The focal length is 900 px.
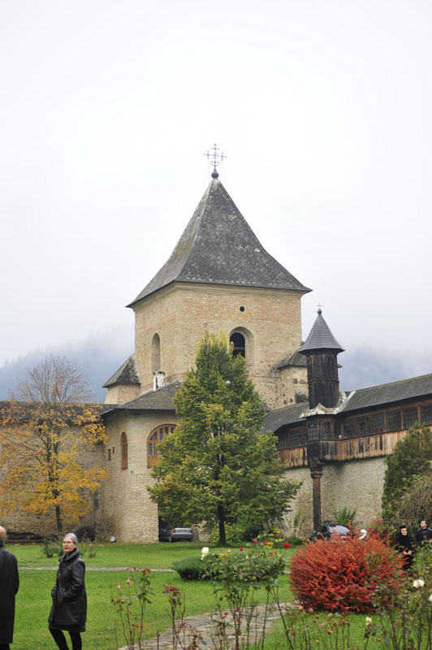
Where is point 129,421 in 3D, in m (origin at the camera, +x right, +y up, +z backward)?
(-3.68, -4.10, -38.28)

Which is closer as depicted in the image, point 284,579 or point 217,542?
point 284,579

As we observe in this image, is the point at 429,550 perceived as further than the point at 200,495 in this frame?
No

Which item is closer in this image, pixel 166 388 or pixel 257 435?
pixel 257 435

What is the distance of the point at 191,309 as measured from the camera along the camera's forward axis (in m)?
43.3

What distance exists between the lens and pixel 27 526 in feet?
131

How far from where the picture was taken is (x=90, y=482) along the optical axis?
127ft

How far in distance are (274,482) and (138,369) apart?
58.9 ft

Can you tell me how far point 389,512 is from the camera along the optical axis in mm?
25094

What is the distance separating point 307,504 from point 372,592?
913 inches

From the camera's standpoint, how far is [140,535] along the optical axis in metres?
37.6

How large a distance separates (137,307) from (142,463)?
40.7 ft

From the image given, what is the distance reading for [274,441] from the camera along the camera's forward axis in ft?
108

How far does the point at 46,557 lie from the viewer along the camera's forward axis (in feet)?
90.0

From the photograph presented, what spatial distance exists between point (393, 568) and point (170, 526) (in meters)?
29.0

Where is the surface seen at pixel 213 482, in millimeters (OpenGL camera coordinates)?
(-98, -5436, -31109)

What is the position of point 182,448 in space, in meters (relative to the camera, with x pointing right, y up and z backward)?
(-1.21, -4.45, -32.28)

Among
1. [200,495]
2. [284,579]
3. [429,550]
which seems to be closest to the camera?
[429,550]

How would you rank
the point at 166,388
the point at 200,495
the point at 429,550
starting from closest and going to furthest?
the point at 429,550 → the point at 200,495 → the point at 166,388

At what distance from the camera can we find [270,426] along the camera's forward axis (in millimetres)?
36938

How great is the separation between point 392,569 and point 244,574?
11.7 feet

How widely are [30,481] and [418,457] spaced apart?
18178mm

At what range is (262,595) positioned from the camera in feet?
54.1
